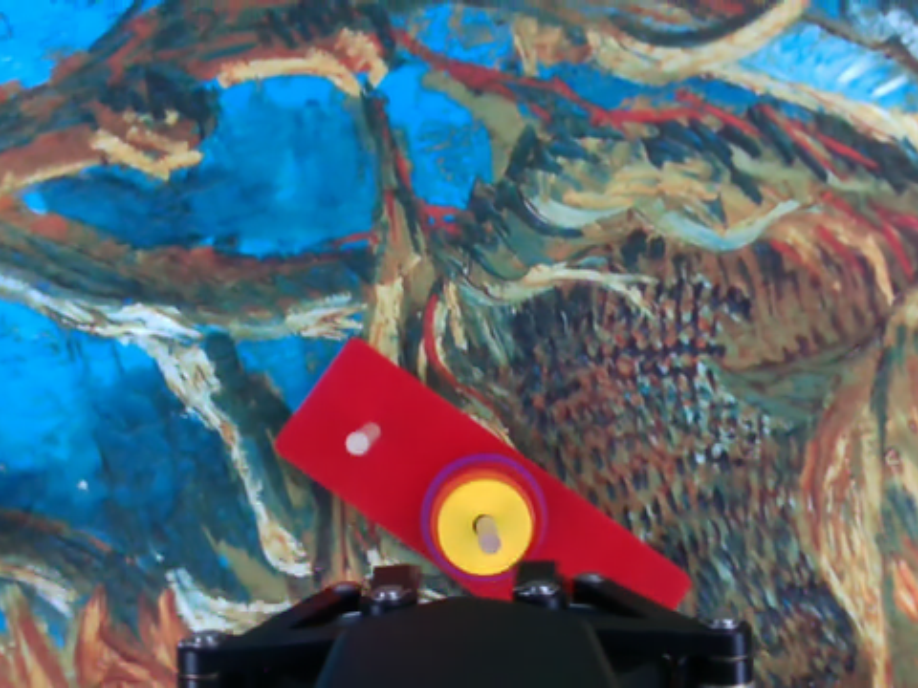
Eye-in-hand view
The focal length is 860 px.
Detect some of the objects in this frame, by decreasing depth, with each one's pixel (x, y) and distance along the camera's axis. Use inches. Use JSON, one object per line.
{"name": "red peg board", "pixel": [423, 438], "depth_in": 14.6}
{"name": "yellow ring", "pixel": [456, 515], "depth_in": 13.4}

